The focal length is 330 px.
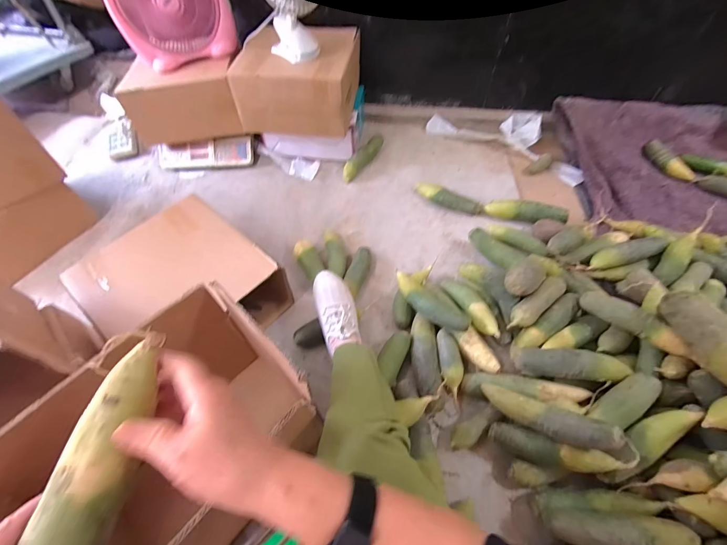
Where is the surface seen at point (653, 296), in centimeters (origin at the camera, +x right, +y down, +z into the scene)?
(66.6, 5.4, 75.4)

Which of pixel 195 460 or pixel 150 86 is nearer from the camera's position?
pixel 195 460

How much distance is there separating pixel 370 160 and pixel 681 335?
0.974m

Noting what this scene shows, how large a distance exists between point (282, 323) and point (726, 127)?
71.92 inches

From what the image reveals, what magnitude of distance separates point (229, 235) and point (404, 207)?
1.899ft

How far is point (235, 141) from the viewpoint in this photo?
1.197m

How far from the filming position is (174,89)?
1069 mm

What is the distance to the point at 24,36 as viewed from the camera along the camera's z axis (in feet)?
5.419

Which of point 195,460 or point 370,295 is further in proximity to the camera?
point 370,295

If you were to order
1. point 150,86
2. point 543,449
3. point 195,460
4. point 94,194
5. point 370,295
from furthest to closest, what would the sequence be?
point 94,194 → point 150,86 → point 370,295 → point 543,449 → point 195,460

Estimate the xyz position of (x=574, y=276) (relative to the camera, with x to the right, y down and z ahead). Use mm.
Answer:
(575, 11, 893)

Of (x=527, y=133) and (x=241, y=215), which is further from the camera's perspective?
(x=527, y=133)

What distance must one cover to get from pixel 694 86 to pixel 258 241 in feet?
5.567

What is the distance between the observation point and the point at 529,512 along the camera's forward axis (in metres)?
0.634

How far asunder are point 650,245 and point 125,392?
1.129 meters

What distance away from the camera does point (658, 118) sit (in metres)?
1.224

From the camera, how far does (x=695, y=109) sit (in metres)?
1.215

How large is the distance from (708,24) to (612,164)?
1.807 ft

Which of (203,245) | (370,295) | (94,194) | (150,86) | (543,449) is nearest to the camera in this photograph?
(543,449)

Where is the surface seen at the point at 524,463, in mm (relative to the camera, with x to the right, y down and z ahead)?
(312, 371, 637)

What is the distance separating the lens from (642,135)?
122.5cm

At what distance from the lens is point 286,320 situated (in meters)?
0.864

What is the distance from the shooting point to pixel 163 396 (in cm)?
29.4
